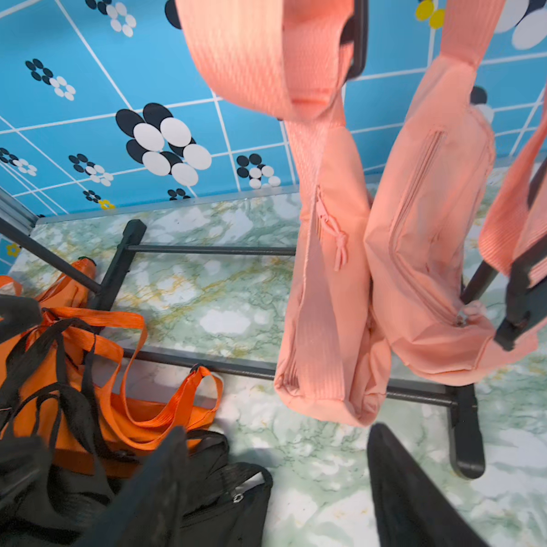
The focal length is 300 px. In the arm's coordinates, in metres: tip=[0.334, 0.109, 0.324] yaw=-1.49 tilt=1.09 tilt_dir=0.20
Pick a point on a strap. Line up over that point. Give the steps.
Strap: pixel (518, 224)
Going straight down, the gripper lands at: (336, 483)
Offset right in the image: about 0.114 m
Offset up in the image: about 0.087 m
Image right, in the arm's axes = (cos(yaw), sin(yaw)) = (cos(-1.49), sin(-1.49)) = (0.081, -0.997)
Image up, in the arm's axes = (-sin(yaw), cos(yaw)) = (0.997, 0.081)
Move = offset right * image right + offset up * image up = 0.114 * (0.081, -0.997) + 0.087 * (0.997, 0.081) = (0.096, -0.107) m
Target = tip + move = (0.334, 0.109) + (0.096, -0.107) = (0.430, 0.002) m
Distance to move = sqrt(0.096^2 + (-0.107)^2) = 0.144 m
Lined up before the move (within 0.02 m)? 0.144 >= 0.02, so no
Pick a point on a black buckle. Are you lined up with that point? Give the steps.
Black buckle: pixel (530, 302)
Going straight down, the gripper lands at: (336, 483)
Offset right in the image: about 0.117 m
Offset up in the image: about 0.061 m
Image right, in the arm's axes = (cos(yaw), sin(yaw)) = (cos(-1.49), sin(-1.49)) = (0.081, -0.997)
Image up, in the arm's axes = (-sin(yaw), cos(yaw)) = (0.997, 0.081)
Move = offset right * image right + offset up * image up = 0.117 * (0.081, -0.997) + 0.061 * (0.997, 0.081) = (0.070, -0.112) m
Target = tip + move = (0.334, 0.109) + (0.070, -0.112) = (0.404, -0.003) m
Distance to move = sqrt(0.070^2 + (-0.112)^2) = 0.132 m
Lined up (within 0.02 m)? 0.132 >= 0.02, so no
